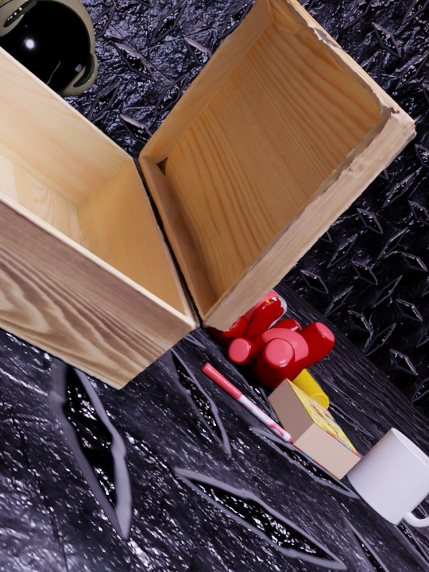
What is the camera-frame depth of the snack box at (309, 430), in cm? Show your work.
Edge pixels: (273, 390), (352, 468)
Real span across the view ≈ 15.0 cm
Apparent span = √((352 − 273)² + (468 − 390)²) = 111 px
Focal length ≈ 730 px
Distance = focal length × real span / apparent span = 730 × 15.0 / 111 = 98.6 cm
